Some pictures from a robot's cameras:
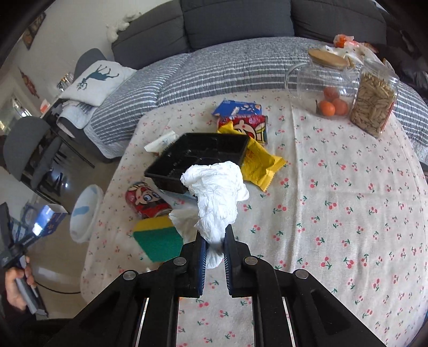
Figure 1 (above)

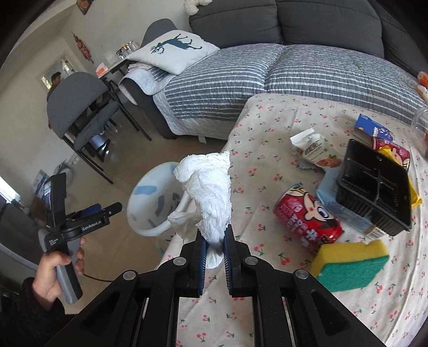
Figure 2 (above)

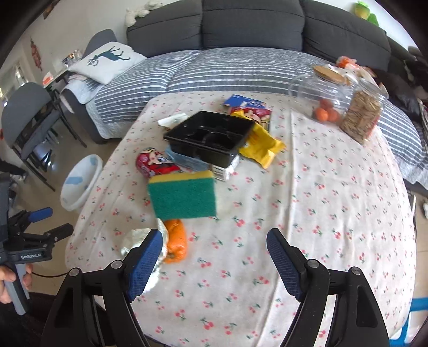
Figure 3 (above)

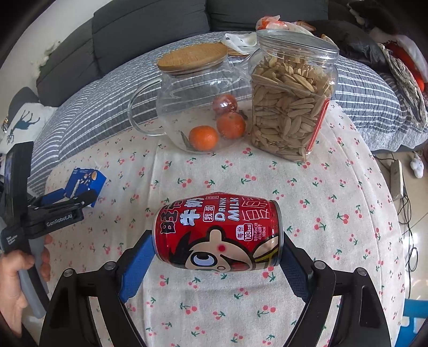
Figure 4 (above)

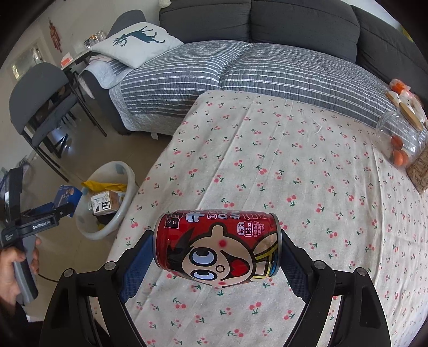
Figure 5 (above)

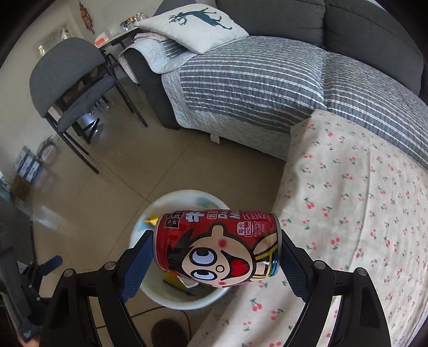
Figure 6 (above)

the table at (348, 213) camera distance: 17.3 centimeters.
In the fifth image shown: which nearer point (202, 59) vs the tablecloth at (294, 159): The tablecloth at (294, 159).
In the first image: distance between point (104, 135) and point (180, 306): 81.4 centimeters.
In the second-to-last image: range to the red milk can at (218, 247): 8.7 centimeters.
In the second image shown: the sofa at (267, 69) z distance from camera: 43.2 centimeters.
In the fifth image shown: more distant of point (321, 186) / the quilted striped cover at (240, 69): The quilted striped cover at (240, 69).
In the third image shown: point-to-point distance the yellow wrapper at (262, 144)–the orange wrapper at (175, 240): 20.9 centimeters.
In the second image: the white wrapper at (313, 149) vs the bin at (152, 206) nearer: The white wrapper.
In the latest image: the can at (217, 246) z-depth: 8.9 centimeters.
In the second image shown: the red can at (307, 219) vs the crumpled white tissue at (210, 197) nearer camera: The crumpled white tissue.
